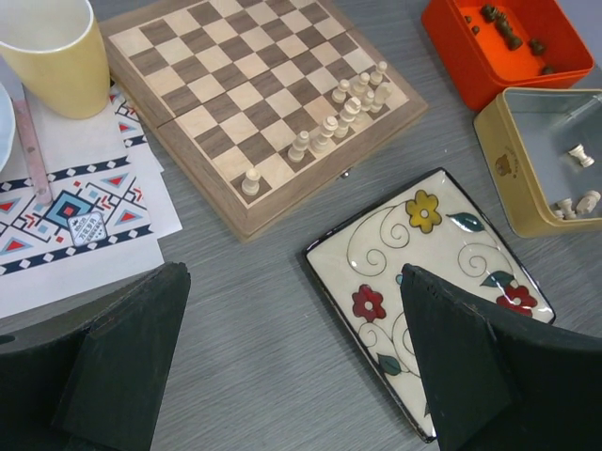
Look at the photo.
### Which way is the board near x=227, y=77, left or right of the gripper jaws? Tell me briefly.
From what I can see, left.

### How deep is the floral plate near x=427, y=225 relative to the fingertips, in the gripper's pointing direction in centimetres? Tell me briefly.
18.2 centimetres in the pointing direction.

### Should the jaws be shifted right to match up with the floral plate near x=427, y=225? Write 1 for yes and 0 for no.
1

### Let me know the depth of the board near x=227, y=77. In centimetres, please. Tell me briefly.
It's 40.3 centimetres away.

